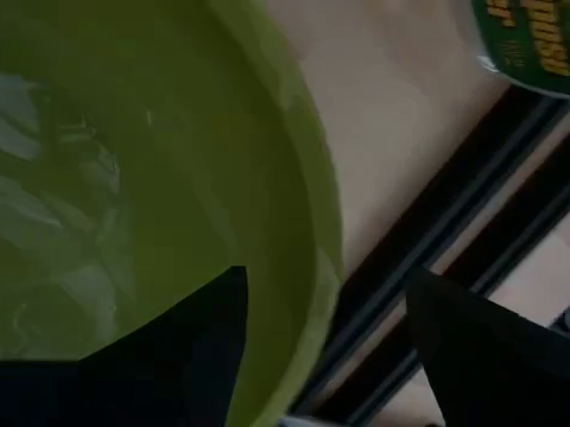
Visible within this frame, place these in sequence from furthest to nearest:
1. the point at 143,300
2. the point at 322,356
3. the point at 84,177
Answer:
the point at 322,356, the point at 143,300, the point at 84,177

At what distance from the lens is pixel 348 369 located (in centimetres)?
21.7

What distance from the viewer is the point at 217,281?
0.308ft

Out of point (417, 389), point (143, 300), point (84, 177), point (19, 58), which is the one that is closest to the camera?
point (19, 58)

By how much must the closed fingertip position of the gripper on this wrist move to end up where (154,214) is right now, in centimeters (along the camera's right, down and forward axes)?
(-6.4, -1.9, 4.7)

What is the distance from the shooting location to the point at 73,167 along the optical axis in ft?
0.458

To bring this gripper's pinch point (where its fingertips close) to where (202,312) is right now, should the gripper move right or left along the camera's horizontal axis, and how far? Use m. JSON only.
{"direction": "left", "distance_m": 0.028}

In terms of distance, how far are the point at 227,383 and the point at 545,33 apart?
138 mm

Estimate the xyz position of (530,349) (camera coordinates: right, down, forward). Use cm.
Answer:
(4.0, 2.2, 6.2)

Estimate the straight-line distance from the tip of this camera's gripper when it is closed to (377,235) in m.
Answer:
0.093

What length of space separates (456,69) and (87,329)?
197 mm

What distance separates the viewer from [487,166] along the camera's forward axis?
0.595 ft

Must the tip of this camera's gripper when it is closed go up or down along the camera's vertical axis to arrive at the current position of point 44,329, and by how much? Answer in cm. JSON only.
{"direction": "down", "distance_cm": 3.0}

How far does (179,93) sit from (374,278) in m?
0.128

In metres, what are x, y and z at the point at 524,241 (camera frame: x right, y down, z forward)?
(0.129, 0.015, 0.204)

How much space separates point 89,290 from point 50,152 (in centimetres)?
6.0

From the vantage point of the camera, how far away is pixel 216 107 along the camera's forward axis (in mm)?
140

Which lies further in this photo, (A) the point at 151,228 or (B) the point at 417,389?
(B) the point at 417,389

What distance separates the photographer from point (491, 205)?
0.197 metres

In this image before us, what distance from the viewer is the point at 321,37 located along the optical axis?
5.64 inches

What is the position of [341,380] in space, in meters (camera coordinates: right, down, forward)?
(0.032, 0.096, 0.220)

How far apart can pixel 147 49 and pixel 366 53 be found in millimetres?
81

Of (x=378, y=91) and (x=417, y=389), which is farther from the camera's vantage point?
(x=417, y=389)

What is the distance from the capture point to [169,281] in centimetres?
17.0

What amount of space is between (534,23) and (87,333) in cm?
20.8

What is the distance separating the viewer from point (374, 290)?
0.196 metres
